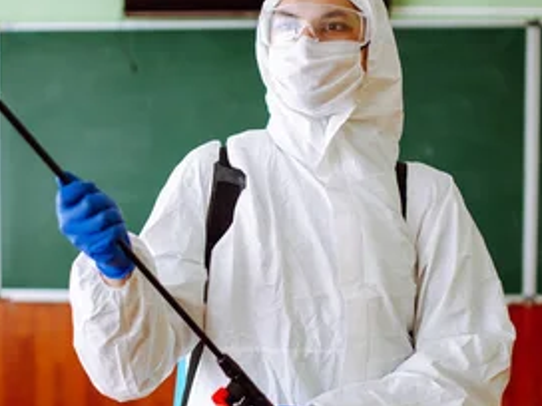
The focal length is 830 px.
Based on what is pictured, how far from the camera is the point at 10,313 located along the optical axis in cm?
289

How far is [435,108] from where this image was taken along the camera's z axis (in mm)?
2798

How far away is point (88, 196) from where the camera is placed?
1.07m

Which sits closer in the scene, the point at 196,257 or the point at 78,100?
the point at 196,257

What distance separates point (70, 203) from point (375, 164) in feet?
1.70

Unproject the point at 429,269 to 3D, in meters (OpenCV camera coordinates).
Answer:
(0.25, 0.10, 1.29)

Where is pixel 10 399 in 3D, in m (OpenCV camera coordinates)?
(-0.92, 0.69, 2.89)

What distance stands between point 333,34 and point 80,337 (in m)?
0.65

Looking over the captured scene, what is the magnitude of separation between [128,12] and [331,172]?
1.72 meters

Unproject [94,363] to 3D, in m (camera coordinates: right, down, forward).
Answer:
(-0.24, 0.22, 1.12)

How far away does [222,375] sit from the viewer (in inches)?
48.8

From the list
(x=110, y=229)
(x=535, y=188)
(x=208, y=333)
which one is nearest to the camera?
(x=110, y=229)

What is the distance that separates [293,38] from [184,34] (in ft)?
5.02

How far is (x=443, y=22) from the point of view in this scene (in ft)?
9.13

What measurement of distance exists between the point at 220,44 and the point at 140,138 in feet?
1.38

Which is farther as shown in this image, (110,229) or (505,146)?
(505,146)

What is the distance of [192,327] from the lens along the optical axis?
3.63ft

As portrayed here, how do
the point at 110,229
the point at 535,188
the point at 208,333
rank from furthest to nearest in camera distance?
1. the point at 535,188
2. the point at 208,333
3. the point at 110,229

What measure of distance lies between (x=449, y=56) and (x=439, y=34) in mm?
81

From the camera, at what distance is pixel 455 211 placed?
4.35 ft

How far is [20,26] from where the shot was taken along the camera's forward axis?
2866 millimetres

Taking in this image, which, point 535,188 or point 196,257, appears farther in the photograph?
point 535,188

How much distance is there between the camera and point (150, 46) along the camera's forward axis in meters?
2.85
